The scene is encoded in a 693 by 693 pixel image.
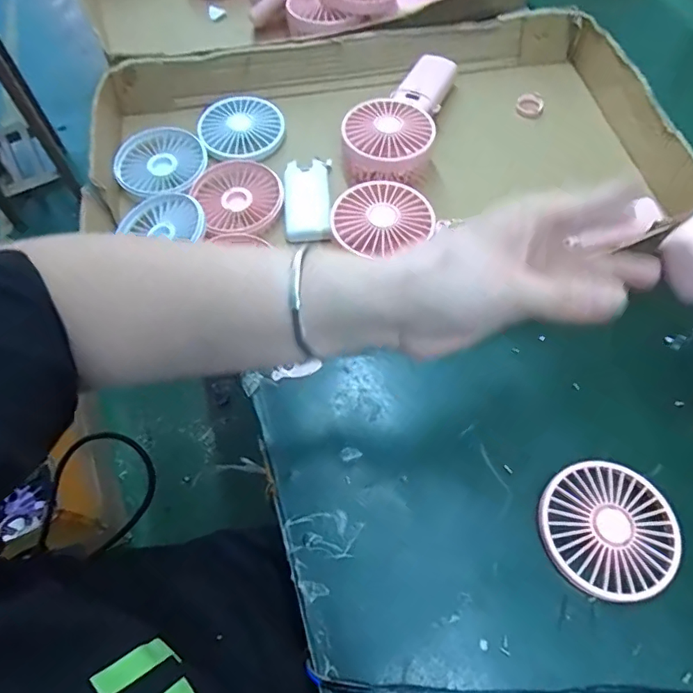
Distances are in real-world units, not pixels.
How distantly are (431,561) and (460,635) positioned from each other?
4.6 centimetres

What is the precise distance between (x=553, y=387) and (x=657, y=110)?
281 mm

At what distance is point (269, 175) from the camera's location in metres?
0.497

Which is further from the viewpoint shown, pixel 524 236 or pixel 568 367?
pixel 568 367

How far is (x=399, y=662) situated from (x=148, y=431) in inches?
37.18

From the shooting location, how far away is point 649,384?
1.338ft

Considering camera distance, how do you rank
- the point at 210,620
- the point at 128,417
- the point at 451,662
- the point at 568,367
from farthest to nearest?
the point at 128,417 → the point at 568,367 → the point at 210,620 → the point at 451,662

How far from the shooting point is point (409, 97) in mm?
521

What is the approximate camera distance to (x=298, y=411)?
1.328 ft

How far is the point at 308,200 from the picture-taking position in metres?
0.488

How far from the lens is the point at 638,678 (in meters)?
0.315

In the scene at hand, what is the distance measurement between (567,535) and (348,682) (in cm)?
16.8

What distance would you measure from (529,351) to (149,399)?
2.994 ft

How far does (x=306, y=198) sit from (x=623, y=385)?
0.316m

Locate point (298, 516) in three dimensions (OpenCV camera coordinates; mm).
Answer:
(-33, 120, 365)

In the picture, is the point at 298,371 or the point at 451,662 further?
the point at 298,371

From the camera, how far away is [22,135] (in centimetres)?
135.6

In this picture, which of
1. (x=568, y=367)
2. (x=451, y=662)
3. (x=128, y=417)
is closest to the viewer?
(x=451, y=662)

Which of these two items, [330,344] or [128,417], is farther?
[128,417]

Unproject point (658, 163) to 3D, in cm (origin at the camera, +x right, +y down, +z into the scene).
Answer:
(28.3, -16.6, 47.2)

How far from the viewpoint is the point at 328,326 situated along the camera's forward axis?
277 millimetres

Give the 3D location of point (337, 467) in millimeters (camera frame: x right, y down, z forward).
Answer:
(-7, 89, 382)

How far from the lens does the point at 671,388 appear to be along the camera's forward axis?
0.405 meters
